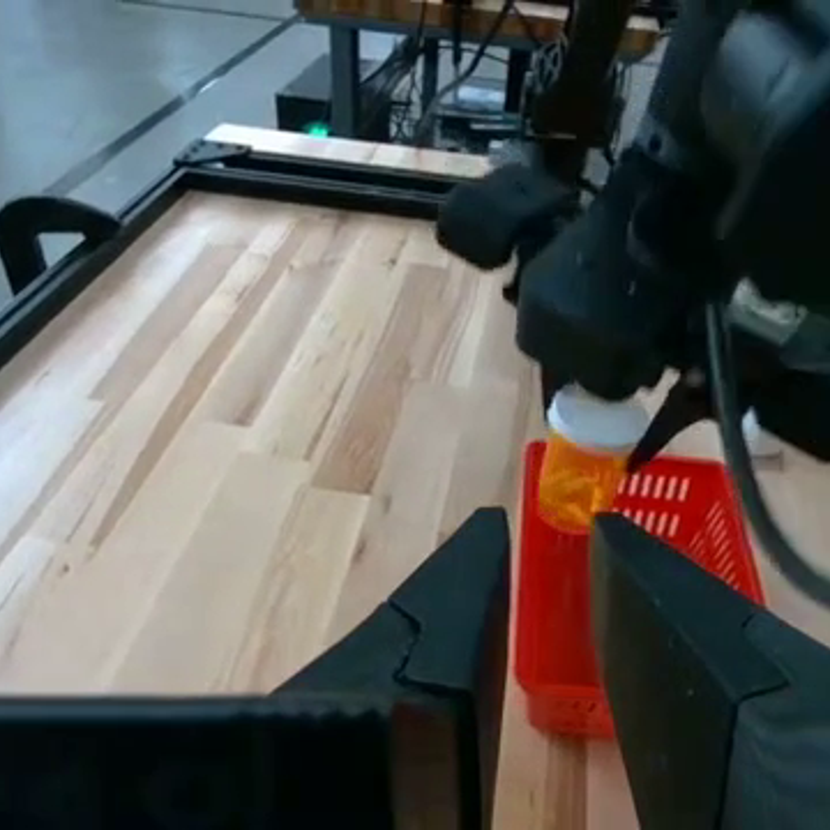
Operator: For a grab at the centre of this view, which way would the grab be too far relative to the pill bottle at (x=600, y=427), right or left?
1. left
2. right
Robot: 1
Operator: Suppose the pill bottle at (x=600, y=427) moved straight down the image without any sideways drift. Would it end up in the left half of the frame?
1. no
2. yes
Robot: 1
